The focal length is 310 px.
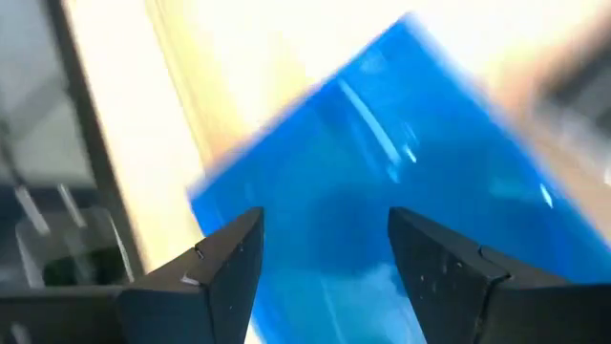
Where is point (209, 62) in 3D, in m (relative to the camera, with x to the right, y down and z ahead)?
(-0.058, -0.067, 0.191)

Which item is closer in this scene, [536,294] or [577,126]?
[536,294]

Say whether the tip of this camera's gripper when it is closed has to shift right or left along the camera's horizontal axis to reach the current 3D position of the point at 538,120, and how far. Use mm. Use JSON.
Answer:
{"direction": "right", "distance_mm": 84}

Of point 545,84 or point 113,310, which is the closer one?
point 113,310

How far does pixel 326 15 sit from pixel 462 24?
66mm

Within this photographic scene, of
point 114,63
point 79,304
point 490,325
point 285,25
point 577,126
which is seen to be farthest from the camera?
point 114,63

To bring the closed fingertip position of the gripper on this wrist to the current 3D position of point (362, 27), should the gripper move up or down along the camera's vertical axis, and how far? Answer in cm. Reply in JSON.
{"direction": "up", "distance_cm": 9.0}

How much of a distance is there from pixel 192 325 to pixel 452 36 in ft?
0.488

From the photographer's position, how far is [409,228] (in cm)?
9.7

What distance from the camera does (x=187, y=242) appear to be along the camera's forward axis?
194 millimetres

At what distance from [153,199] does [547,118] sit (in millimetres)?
217

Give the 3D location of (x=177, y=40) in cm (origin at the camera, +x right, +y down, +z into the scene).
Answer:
(-8.3, -8.5, 20.2)

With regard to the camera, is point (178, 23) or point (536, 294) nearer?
point (536, 294)

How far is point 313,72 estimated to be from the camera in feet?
0.538

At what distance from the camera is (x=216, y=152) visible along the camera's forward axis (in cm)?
18.7

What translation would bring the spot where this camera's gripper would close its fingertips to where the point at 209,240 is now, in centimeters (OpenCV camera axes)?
(-3.5, -0.1, -3.0)

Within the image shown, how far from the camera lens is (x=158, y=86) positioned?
0.206m

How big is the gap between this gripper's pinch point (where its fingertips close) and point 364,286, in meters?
0.042

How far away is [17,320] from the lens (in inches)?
1.41

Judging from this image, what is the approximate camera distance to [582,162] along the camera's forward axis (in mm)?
120

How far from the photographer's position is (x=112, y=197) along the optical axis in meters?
0.222

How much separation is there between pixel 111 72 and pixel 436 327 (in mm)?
253

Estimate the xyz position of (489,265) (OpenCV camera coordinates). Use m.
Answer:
(0.040, 0.020, 0.068)

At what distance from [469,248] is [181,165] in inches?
6.70

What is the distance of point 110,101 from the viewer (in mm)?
225

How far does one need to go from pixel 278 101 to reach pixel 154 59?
0.331 ft

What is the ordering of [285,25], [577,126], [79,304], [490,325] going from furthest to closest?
[285,25]
[577,126]
[490,325]
[79,304]
